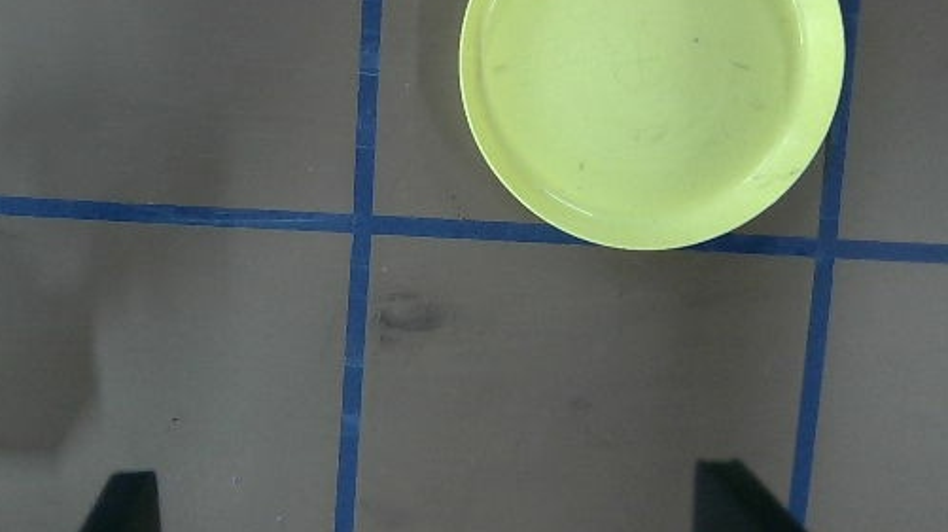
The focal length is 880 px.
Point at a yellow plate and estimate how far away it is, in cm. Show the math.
Position in the image: (649, 44)
Edge pixels: (460, 55), (842, 55)
Size in pixels = 842 - 460 = 382 px
Actual size: about 18.5 cm
Distance = focal length * actual size / size in pixels = 880 * 18.5 / 382 = 42.6 cm
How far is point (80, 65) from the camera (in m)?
0.444
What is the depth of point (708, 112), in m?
0.438
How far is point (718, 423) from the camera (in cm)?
45.7
